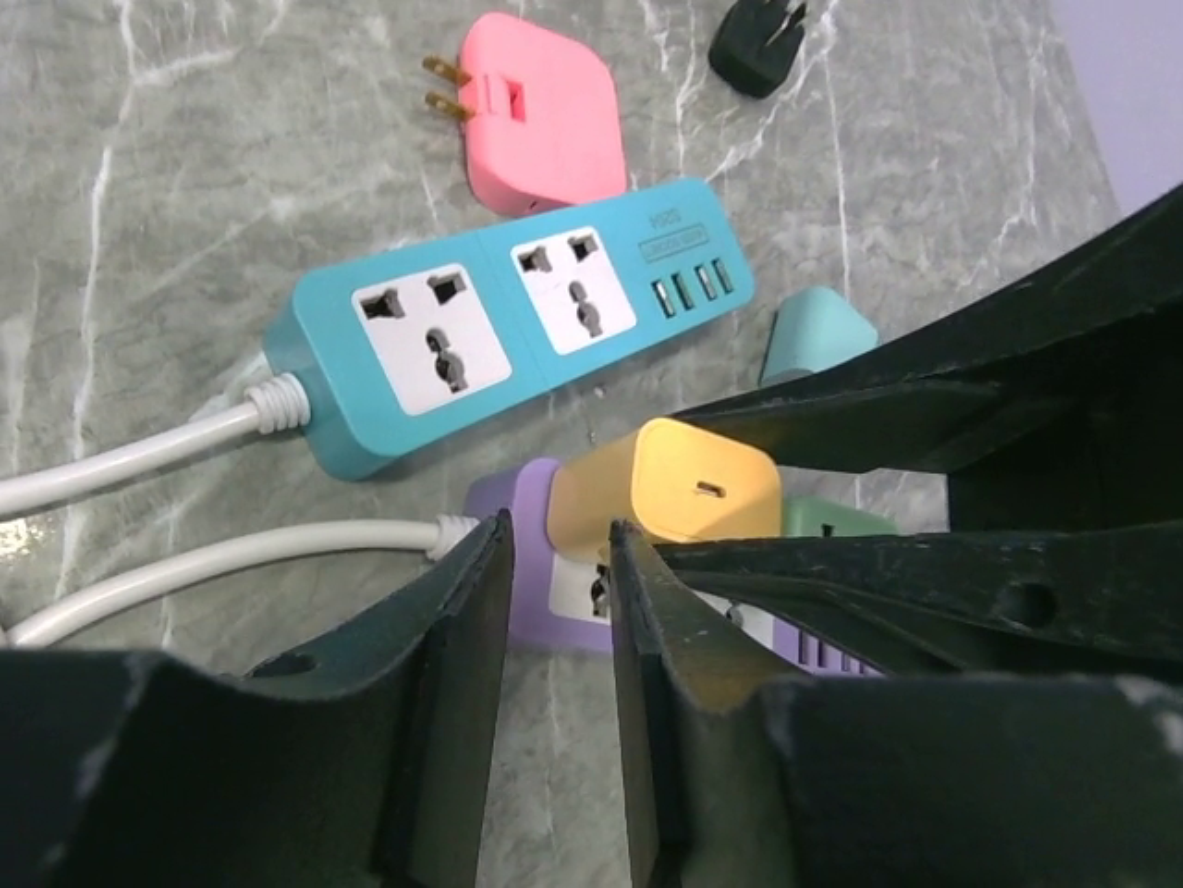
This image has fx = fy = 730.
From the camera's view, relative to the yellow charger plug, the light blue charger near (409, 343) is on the left.
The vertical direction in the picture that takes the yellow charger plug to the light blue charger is up.
